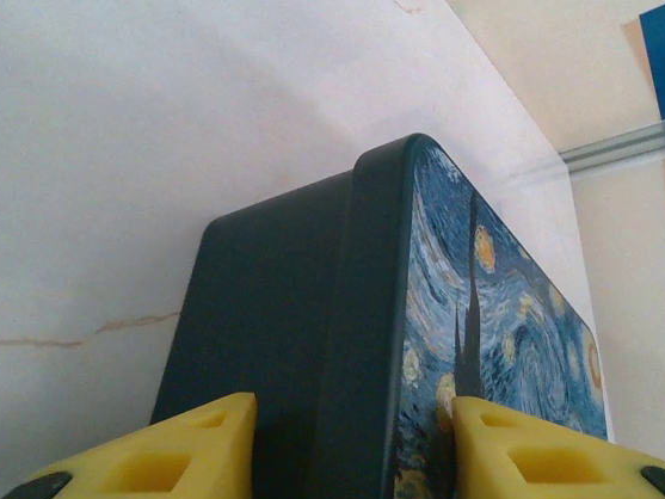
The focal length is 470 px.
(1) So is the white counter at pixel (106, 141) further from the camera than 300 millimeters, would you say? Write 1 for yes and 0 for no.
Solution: 0
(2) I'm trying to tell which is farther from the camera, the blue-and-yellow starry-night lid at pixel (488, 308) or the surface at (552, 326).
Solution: It would be the surface at (552, 326).
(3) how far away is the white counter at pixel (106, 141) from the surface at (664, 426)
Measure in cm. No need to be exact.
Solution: 74 centimeters or so.
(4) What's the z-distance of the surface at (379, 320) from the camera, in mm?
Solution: Its depth is about 82 millimeters.
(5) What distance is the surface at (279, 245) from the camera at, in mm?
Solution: I'd estimate 114 millimeters.
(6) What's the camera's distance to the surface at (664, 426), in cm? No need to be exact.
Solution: That's 60 centimeters.
